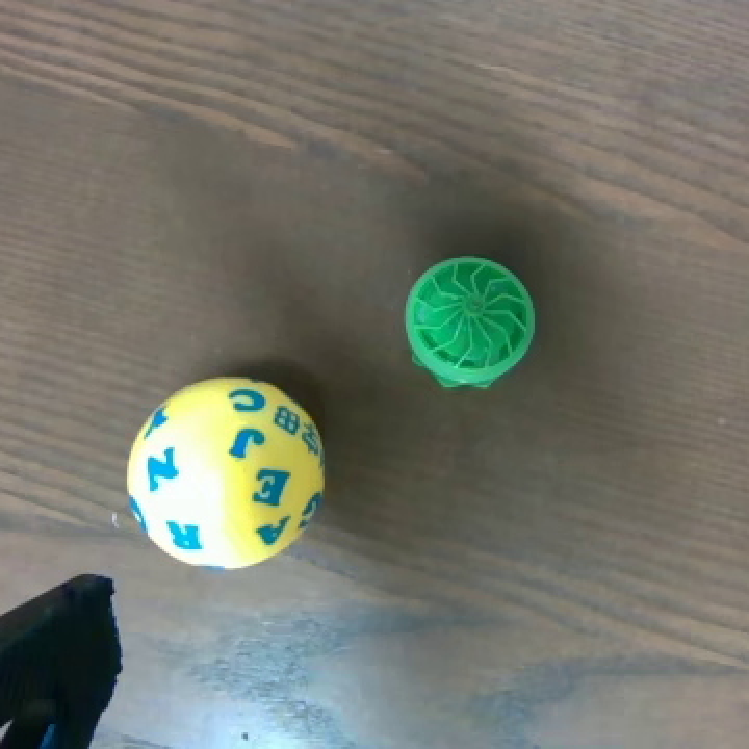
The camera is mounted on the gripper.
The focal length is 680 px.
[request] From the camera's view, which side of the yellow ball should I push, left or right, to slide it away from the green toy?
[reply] right
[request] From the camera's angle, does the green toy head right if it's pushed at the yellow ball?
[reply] no
